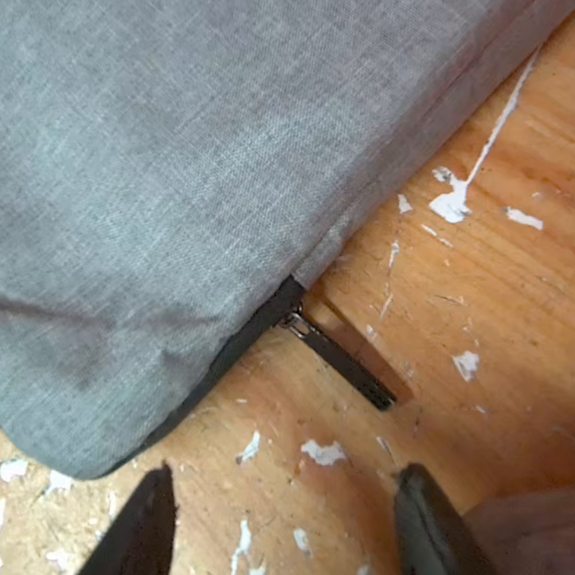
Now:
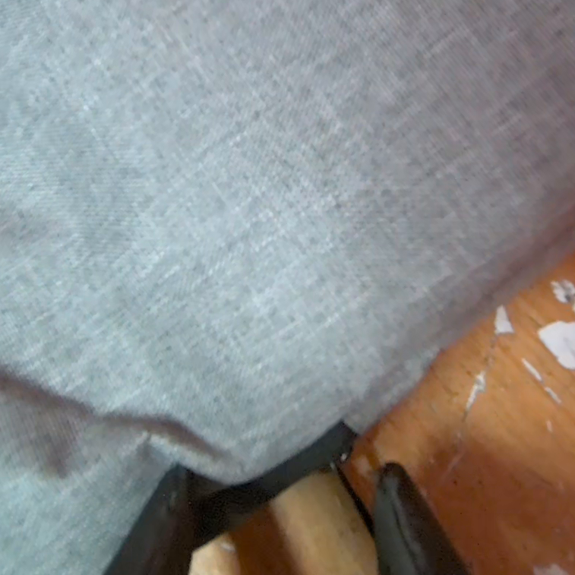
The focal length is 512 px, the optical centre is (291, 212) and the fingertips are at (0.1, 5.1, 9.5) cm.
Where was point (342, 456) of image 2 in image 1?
[300, 307]
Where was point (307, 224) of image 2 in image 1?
[252, 154]
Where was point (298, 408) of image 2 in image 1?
[261, 267]
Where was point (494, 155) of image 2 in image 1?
[358, 85]
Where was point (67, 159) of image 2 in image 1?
[83, 157]
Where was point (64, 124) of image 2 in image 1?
[82, 133]
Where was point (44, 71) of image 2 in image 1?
[66, 103]
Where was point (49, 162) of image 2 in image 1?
[69, 163]
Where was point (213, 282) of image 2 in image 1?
[196, 207]
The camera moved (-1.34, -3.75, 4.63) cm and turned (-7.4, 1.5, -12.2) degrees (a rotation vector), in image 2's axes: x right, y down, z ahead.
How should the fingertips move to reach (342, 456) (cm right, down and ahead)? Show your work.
Match in image 1: (300, 307)
Lens distortion: small
Without the rotation = (300, 307) rotated by (7.4, -1.5, 12.2) degrees = (274, 239)
Parallax in y = 239 − 456 = -217 px
Pixels from centre = 239 − 212 = 27 px
Depth = (focal length × move down − pixels from centre × move ahead) / parallax = (512 × (-3.75) − 27 × 4.63) / (-217) = (-1920 − 125.01) / (-217) = -2045.01 / (-217) = 9.4 cm
Right of the camera ≈ 0.9 cm
Down from the camera ≈ 4.2 cm
From the fingertips = (right, down, depth) − fingertips = (0.9, 4.2, 9.4) − (0.1, 5.1, 9.5) = (0.8, -0.9, -0.1) cm
Between the fingers? yes
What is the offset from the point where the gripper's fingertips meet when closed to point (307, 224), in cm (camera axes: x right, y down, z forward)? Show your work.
Match in image 1: (252, 154)
Lens distortion: small
Without the rotation = (252, 154) rotated by (7.4, -1.5, 12.2) degrees = (258, 77)
Parallax in y = 77 − 224 = -147 px
Pixels from centre = 77 − 212 = -135 px
Depth = (focal length × move down − pixels from centre × move ahead) / parallax = (512 × (-3.75) − (-135) × 4.63) / (-147) = (-1920 − (-625.05)) / (-147) = -1294.95 / (-147) = 8.8 cm
Right of the camera = (x − centre x) × depth / focal length = (307 − 291) × 8.8 / 512 = 0.3 cm
Down from the camera = (y − centre y) × depth / focal length = (224 − 212) × 8.8 / 512 = 0.2 cm
From the fingertips = (right, down, depth) − fingertips = (0.3, 0.2, 8.8) − (0.1, 5.1, 9.5) = (0.2, -4.9, -0.7) cm
Between the fingers? no
